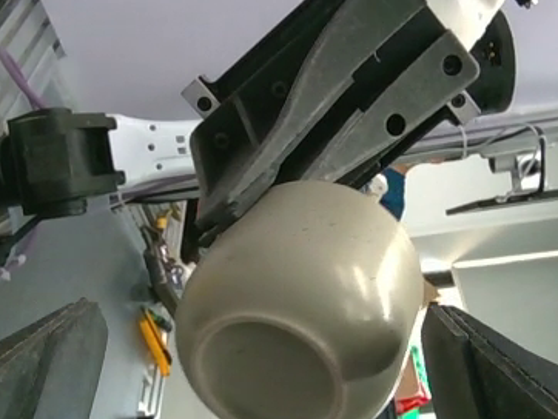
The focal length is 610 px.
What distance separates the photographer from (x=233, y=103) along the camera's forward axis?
0.759ft

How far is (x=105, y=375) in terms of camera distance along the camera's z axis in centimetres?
78.4

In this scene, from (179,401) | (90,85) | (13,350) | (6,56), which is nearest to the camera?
(13,350)

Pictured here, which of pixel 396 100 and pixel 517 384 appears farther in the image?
pixel 396 100

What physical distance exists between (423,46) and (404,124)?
0.032m

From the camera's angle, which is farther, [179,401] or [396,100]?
[179,401]

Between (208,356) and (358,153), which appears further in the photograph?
(358,153)

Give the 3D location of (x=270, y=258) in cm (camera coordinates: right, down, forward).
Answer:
(-0.2, 1.2, 14.3)

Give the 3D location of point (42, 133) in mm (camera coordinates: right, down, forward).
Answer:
(-187, -60, 482)

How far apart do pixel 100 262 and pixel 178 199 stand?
0.151 meters

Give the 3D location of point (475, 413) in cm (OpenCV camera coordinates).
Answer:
(3.6, 3.7, 10.7)

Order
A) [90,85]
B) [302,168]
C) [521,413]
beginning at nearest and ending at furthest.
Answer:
1. [521,413]
2. [302,168]
3. [90,85]

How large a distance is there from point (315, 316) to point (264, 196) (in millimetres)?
51

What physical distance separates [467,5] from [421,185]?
2795 mm

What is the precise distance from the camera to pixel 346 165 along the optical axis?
0.667ft

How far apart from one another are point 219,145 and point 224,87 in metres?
0.033

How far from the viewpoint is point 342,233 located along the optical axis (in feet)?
0.510

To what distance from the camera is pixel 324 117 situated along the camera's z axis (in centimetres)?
21.8

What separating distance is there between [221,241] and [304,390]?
0.044 meters

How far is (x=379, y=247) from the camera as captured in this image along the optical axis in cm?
16.1

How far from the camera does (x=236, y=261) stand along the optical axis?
14.6cm

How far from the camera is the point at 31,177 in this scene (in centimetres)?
48.1

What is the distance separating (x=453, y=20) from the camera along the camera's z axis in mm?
242
